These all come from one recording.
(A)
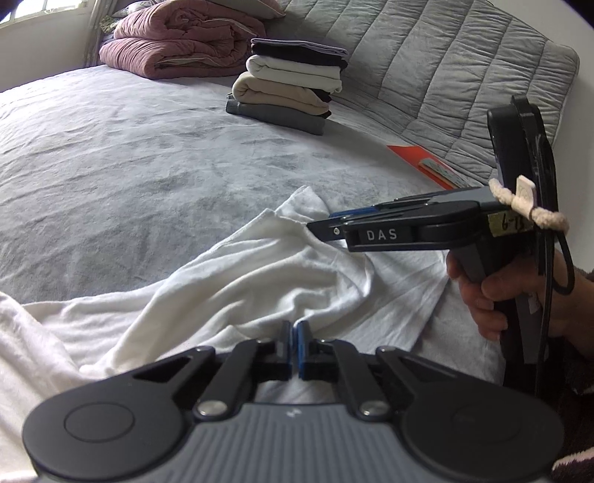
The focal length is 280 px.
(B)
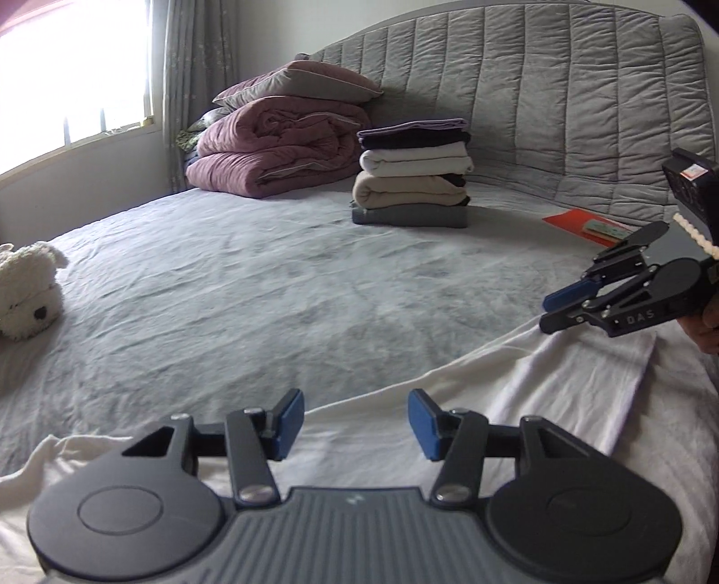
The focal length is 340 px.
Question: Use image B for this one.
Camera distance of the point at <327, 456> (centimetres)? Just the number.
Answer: 16.6

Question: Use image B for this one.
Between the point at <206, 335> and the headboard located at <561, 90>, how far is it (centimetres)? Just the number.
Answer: 93.0

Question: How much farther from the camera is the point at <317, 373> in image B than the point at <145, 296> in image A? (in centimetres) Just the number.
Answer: 8.0

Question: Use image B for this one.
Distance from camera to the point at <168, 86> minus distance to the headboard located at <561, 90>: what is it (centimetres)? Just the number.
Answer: 104.1

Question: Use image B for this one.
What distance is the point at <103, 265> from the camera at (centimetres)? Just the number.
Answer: 50.4

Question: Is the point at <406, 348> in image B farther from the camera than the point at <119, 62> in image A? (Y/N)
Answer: N

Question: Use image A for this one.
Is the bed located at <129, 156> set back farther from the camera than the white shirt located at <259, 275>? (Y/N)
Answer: Y

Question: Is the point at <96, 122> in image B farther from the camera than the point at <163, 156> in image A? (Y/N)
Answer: Y

